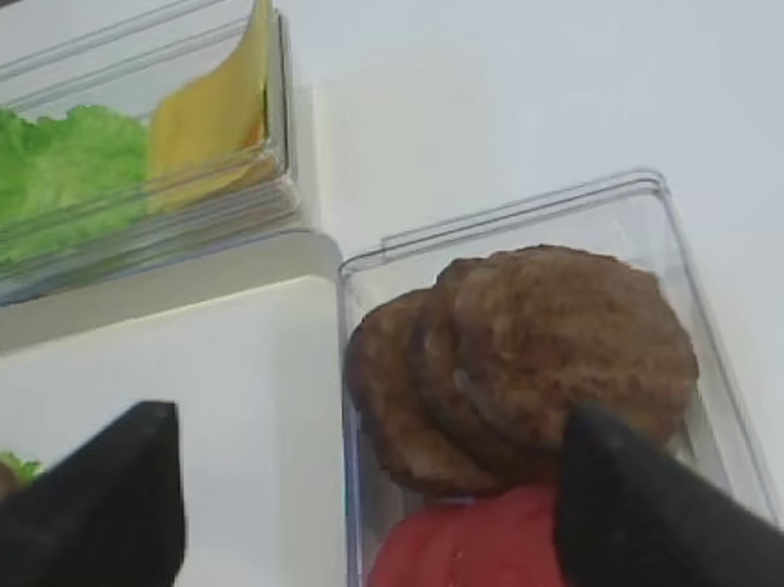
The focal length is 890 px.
Prompt: What's the remaining forward stroke to the cheese seen at (213, 113)? (in centimeters)
Response: About 36.4 centimeters.

Prompt: What's the horizontal offset of the cheese seen at (213, 113) from the tool tip in this view? (in centimeters)
Response: 8.1 centimeters left.

